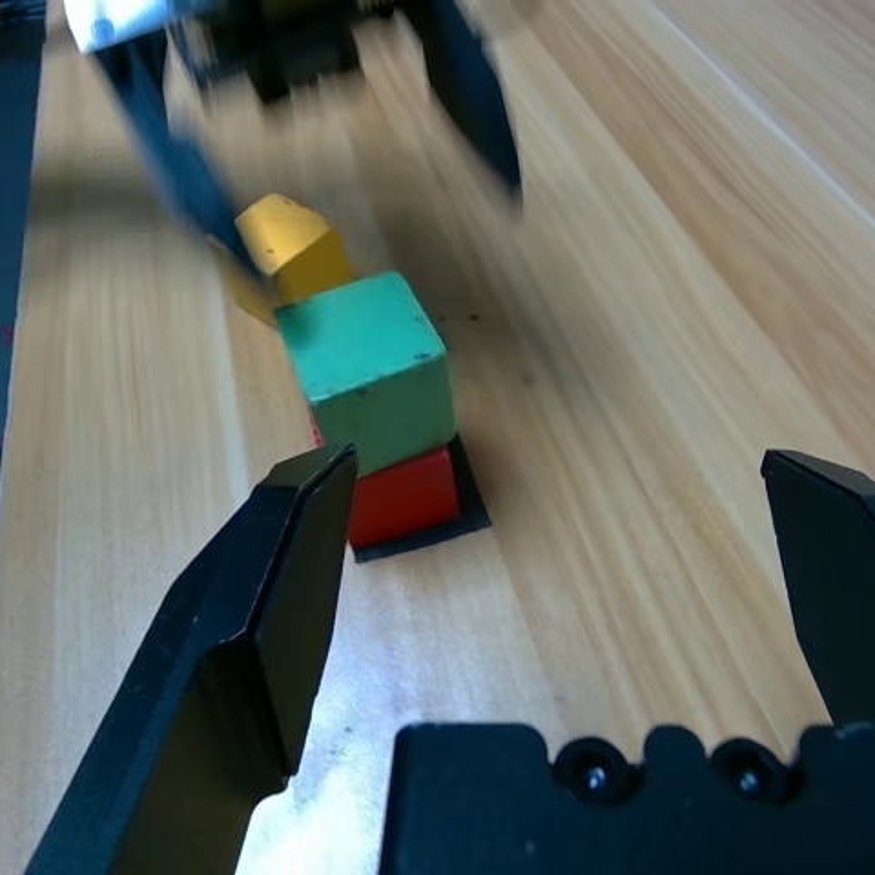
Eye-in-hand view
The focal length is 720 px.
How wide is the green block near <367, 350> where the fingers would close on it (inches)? 1.6 inches
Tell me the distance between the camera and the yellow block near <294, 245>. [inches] 11.6 inches
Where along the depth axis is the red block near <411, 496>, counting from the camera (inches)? 9.4 inches
